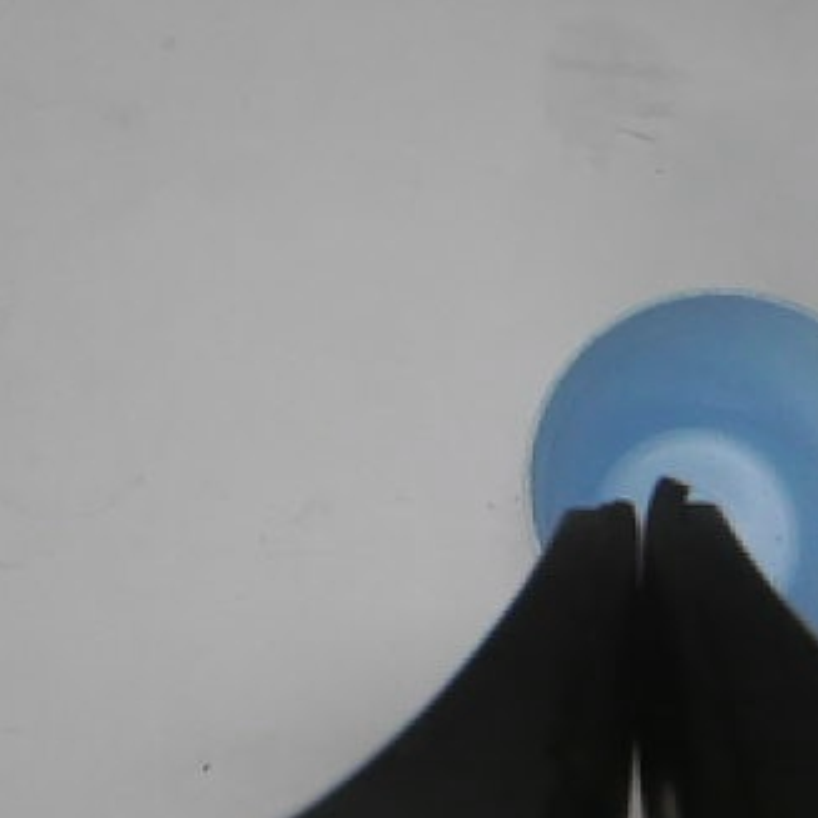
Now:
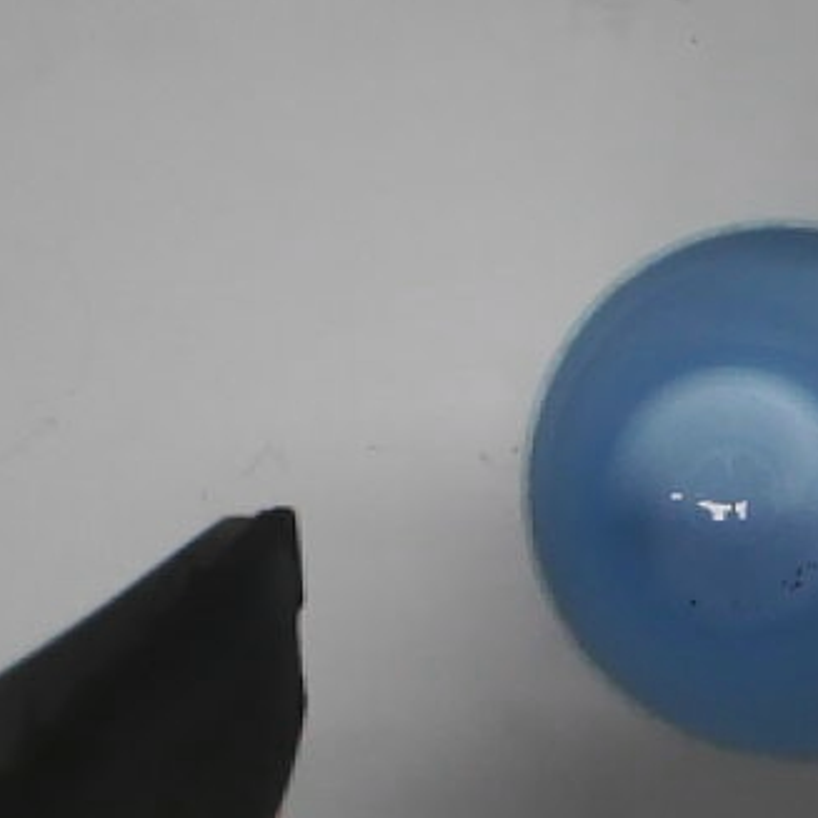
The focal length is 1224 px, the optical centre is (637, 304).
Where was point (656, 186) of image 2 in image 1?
[630, 286]
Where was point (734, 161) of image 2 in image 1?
[692, 265]
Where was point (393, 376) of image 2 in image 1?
[417, 440]
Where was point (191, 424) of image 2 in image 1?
[251, 481]
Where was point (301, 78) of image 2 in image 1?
[344, 204]
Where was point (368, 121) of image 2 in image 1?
[398, 237]
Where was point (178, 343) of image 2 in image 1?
[242, 416]
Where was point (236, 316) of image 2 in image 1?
[289, 393]
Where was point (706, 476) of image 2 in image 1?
hidden
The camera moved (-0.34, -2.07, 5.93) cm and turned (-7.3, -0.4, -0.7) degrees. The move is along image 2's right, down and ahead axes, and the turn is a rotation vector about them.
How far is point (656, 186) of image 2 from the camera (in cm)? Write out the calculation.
In image 1: (630, 286)
Lens distortion: small
With the camera's turn undone = (630, 286) rotated by (7.3, 0.4, 0.7) degrees = (640, 129)
Shift in y = 129 - 186 = -57 px
Pixels from centre = 129 - 304 = -175 px
Depth = (focal length * move down - pixels from centre * move ahead) / shift = (1224 * (-2.07) - (-175) * 5.93) / (-57) = (-2533.68 - (-1037.75)) / (-57) = -1495.93 / (-57) = 26.2 cm
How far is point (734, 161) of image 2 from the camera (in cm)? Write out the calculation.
In image 1: (692, 265)
Lens distortion: small
With the camera's turn undone = (692, 265) rotated by (7.3, 0.4, 0.7) degrees = (703, 108)
Shift in y = 108 - 161 = -53 px
Pixels from centre = 108 - 304 = -196 px
Depth = (focal length * move down - pixels from centre * move ahead) / shift = (1224 * (-2.07) - (-196) * 5.93) / (-53) = (-2533.68 - (-1162.28)) / (-53) = -1371.4 / (-53) = 25.9 cm
